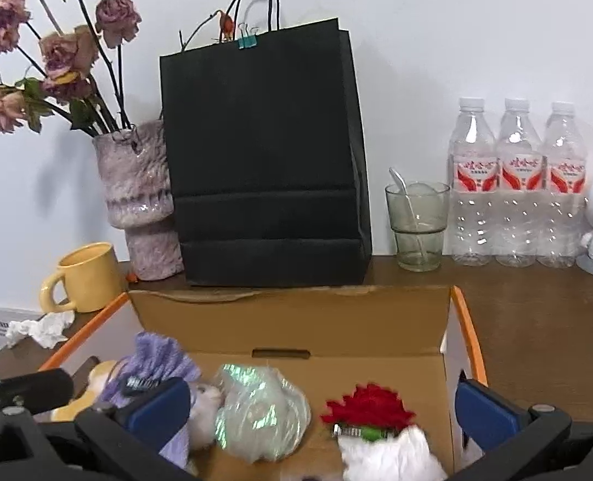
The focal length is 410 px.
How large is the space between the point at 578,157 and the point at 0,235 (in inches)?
49.25

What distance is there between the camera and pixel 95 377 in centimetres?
28.9

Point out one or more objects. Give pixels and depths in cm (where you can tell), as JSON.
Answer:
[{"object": "pouch", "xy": [159, 356], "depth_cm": 25.8}, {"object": "box", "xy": [291, 324], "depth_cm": 37.2}, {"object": "glass", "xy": [419, 225]}, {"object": "yellow mug", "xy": [88, 277], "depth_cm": 52.9}, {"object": "purple vase", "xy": [137, 203], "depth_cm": 56.6}]

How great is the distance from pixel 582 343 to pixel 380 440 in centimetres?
24.9

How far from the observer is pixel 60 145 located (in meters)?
0.73

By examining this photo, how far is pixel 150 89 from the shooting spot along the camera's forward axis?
24.62 inches

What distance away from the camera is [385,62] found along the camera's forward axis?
20.24 inches

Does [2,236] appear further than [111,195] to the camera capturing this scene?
Yes

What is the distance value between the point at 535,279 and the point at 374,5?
0.43 m

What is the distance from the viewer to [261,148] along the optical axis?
49.2 cm

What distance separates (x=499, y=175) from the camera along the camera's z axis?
47.5cm

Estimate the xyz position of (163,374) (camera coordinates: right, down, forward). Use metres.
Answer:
(-0.093, 0.090, 0.260)

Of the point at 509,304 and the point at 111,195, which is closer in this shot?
the point at 509,304

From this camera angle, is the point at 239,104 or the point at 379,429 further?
the point at 239,104

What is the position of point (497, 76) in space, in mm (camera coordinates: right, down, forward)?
(265, -230, 472)

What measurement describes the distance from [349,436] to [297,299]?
0.460 feet

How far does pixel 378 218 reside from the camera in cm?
59.2

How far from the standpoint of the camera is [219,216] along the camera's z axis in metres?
0.54
